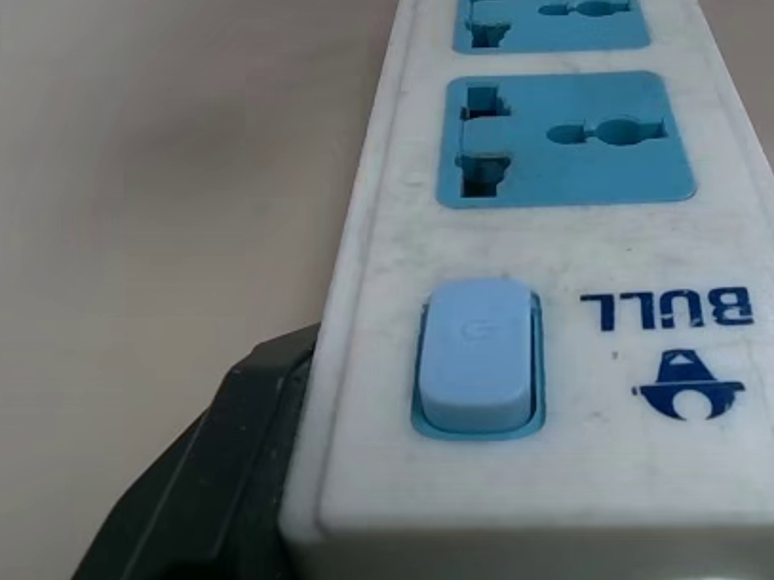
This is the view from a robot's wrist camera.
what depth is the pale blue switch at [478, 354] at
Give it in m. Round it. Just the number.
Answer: 0.07
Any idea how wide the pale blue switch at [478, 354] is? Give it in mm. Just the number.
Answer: 11
